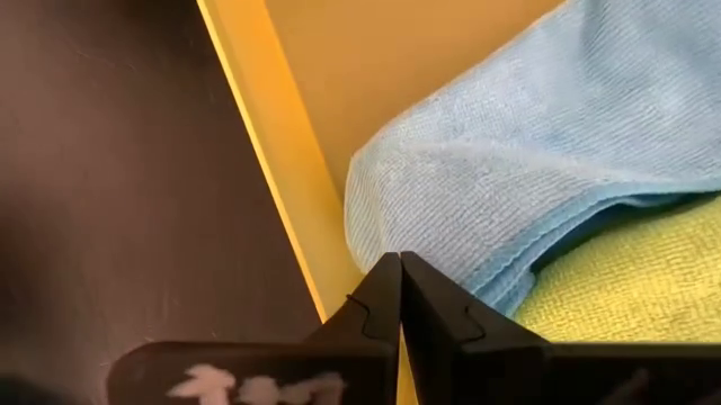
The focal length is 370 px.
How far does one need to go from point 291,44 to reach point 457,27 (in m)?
0.081

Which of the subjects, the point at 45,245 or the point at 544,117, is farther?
the point at 45,245

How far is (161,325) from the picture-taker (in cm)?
20.4

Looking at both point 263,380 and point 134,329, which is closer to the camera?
point 263,380

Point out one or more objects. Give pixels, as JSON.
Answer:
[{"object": "lime green towel", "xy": [631, 298]}]

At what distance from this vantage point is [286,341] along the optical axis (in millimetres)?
201

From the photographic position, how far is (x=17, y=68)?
0.657 feet

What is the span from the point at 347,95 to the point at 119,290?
0.168 m

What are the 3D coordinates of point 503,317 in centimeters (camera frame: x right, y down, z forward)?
(2.5, 2.0, 6.5)

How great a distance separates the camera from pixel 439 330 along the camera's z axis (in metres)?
0.066

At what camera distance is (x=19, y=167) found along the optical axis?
0.206 metres

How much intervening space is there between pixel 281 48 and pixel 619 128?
0.504ft

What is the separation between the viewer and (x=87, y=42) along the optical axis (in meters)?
0.195

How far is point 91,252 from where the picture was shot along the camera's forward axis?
20.6 cm

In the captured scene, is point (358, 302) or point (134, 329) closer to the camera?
point (358, 302)

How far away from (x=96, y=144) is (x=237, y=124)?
3.27 inches

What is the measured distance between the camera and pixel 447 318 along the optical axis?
6.5 cm

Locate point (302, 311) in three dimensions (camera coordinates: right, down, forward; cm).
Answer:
(-3.1, 5.7, 19.3)
